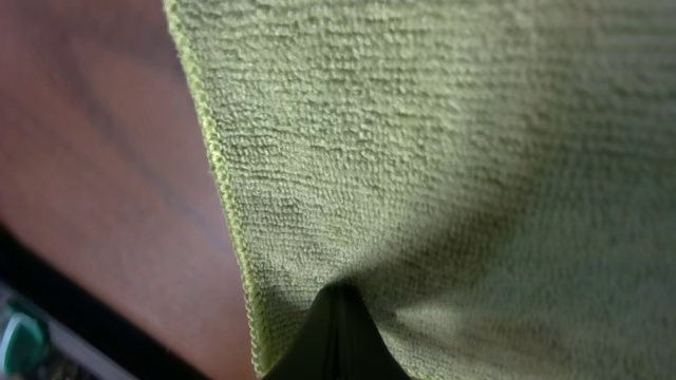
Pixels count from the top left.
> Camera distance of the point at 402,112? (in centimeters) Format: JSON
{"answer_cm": 6.1}
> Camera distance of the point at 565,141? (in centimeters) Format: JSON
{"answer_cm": 5.5}
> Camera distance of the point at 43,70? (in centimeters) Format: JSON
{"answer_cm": 9.1}
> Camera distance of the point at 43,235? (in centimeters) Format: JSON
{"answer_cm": 16.5}
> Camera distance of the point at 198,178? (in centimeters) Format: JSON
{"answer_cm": 9.1}
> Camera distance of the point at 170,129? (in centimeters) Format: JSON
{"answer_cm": 8.4}
